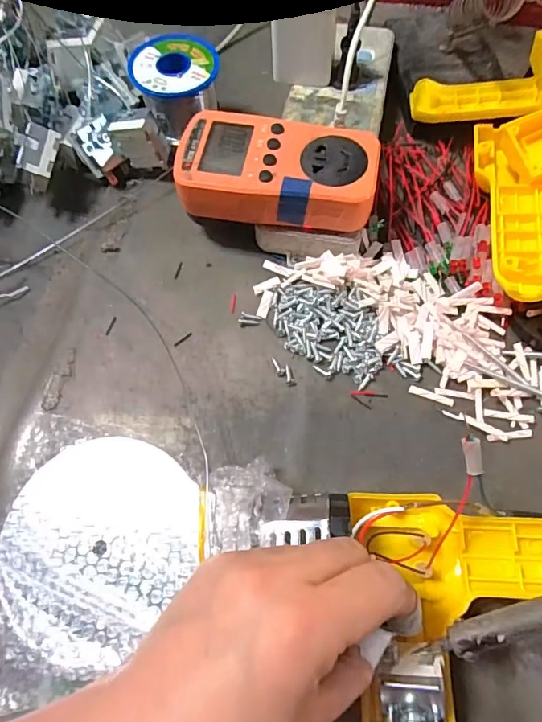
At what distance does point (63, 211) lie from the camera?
364 millimetres

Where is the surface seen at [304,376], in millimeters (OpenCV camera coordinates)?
(22, 10, 304)

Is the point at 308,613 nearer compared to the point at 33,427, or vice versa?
the point at 308,613

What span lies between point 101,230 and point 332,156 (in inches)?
7.15

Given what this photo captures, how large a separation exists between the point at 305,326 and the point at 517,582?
18.6 centimetres

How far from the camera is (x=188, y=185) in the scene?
0.287m

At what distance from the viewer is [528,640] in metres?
0.243

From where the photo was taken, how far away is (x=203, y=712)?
144 millimetres

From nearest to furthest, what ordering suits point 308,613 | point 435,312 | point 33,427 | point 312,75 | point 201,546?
point 308,613 → point 201,546 → point 33,427 → point 435,312 → point 312,75

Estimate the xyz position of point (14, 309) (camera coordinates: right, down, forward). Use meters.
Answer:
(-0.183, -0.036, 0.327)

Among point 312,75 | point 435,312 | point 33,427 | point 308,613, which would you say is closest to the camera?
point 308,613

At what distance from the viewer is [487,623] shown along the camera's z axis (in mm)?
188

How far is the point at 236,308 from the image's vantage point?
1.066 ft

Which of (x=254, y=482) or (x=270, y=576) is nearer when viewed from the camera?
(x=270, y=576)

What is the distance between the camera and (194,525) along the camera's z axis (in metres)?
0.244

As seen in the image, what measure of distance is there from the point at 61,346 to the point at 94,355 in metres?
0.024

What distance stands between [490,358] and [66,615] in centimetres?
28.8

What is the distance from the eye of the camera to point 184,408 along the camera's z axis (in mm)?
297

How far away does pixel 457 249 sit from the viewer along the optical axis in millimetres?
322

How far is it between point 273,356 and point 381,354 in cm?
7.2

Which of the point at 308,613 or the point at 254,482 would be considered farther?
the point at 254,482

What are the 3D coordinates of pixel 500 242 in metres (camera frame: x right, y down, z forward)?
(0.151, -0.078, 0.303)

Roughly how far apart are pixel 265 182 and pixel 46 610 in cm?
26.9
